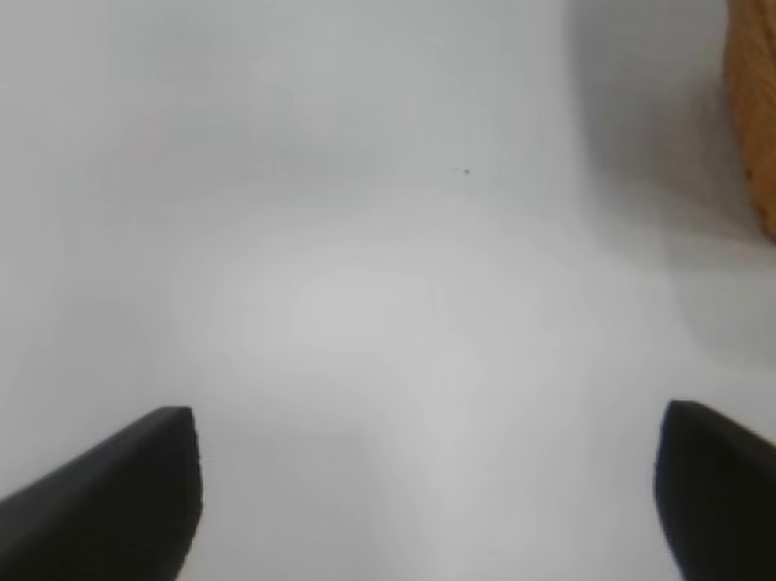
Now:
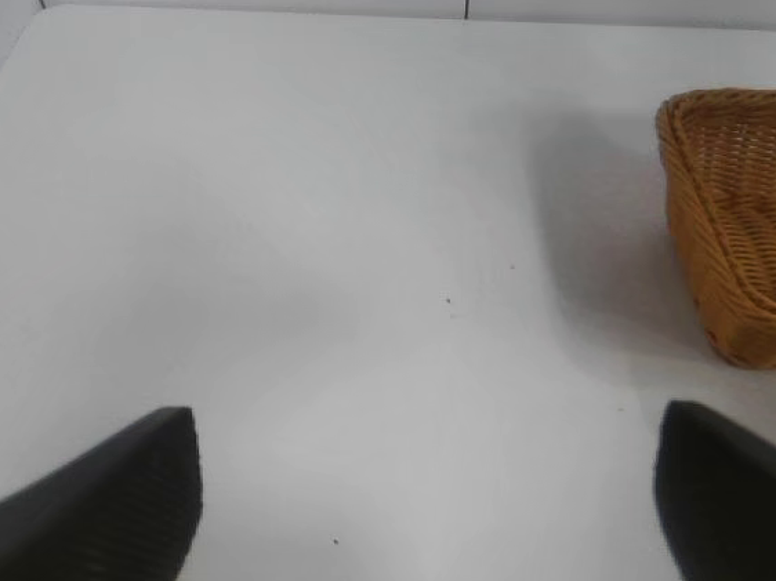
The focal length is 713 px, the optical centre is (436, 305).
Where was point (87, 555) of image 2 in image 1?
on the gripper
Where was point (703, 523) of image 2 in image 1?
on the gripper
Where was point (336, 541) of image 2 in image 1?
[341, 438]
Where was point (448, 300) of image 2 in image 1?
[463, 166]
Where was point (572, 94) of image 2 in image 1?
out of view
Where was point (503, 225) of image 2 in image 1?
[529, 73]
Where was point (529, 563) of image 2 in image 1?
[544, 463]
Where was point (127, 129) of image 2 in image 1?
out of view
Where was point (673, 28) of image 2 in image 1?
out of view
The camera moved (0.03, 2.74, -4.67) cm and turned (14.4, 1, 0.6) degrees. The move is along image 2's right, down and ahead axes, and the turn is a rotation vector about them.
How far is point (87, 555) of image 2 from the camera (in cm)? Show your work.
In image 1: it moves with the camera, so can't triangulate
Depth by eye ≈ 8.7 cm
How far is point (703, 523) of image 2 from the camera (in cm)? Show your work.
In image 1: it moves with the camera, so can't triangulate
Depth by eye ≈ 10.8 cm
